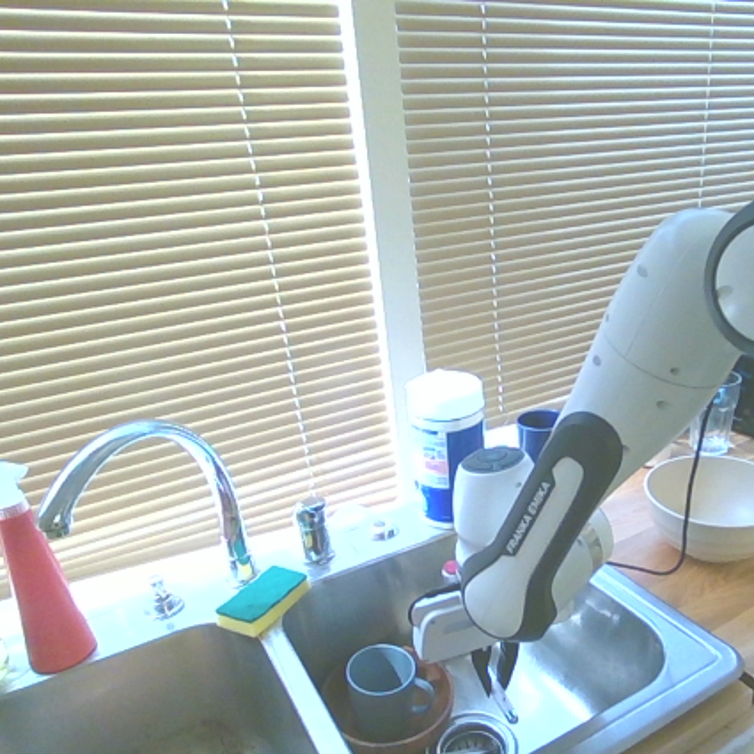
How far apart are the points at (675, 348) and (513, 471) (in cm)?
25.6
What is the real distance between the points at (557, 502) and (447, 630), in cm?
30.7
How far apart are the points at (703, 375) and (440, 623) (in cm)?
43.2
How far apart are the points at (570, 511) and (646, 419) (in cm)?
9.6
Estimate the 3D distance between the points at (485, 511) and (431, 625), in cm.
16.1
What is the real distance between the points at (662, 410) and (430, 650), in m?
0.426
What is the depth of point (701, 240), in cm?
48.1
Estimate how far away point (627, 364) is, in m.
0.535
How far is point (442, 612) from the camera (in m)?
0.791
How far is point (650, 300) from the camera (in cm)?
50.7
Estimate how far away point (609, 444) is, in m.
0.544
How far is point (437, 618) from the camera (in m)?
0.790
